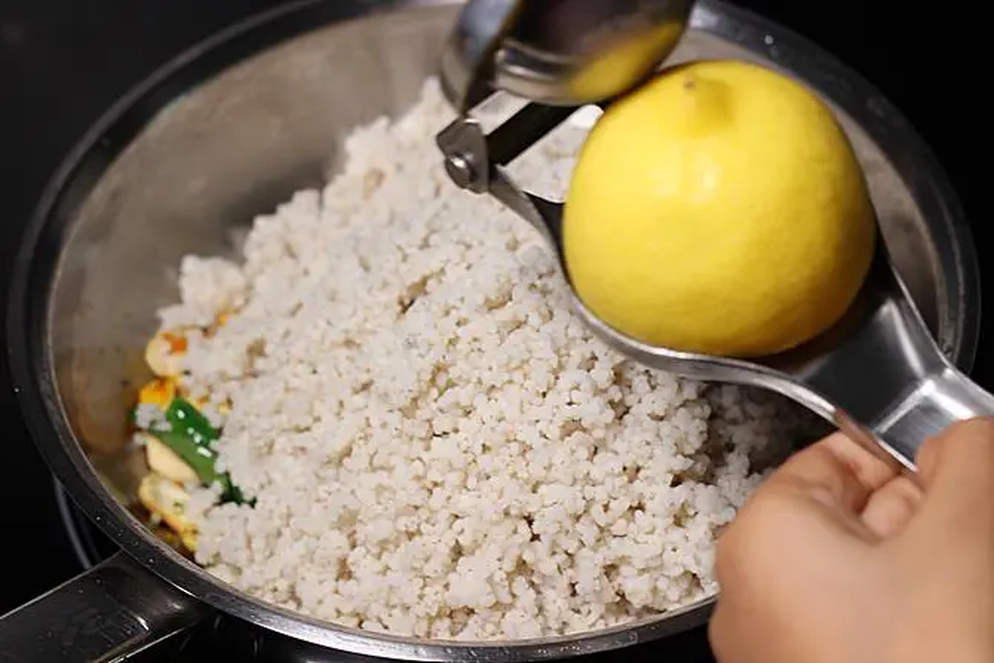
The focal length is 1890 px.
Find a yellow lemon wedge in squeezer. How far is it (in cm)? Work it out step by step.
Location: (718, 212)
Endpoints: (567, 203), (876, 227)
Span in the image = √((876 - 567)² + (227 - 203)²) = 310 px
Physical span ≈ 6.0 cm
Distance from the camera = focal length × physical span / span in the image = 1890 × 6.0 / 310 = 36.6 cm
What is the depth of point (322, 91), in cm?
51.9
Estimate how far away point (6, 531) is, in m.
0.468
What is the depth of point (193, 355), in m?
0.479
